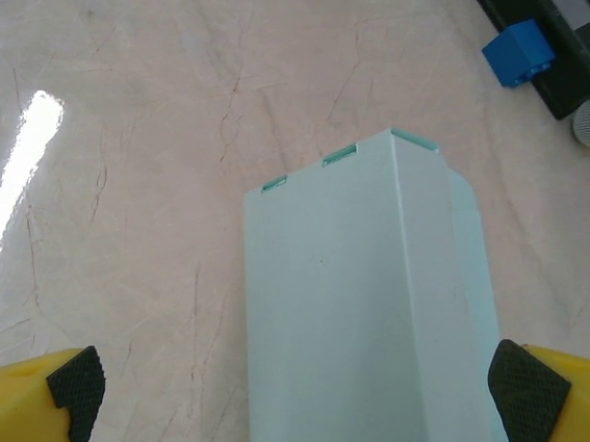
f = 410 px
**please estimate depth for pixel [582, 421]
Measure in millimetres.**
67 millimetres

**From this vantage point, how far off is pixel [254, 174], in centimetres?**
25.9 centimetres

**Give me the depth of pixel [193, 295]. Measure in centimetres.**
22.9 centimetres

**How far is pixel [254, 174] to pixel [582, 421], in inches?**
8.4 inches

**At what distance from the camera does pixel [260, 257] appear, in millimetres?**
209 millimetres

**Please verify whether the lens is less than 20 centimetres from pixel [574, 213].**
nope

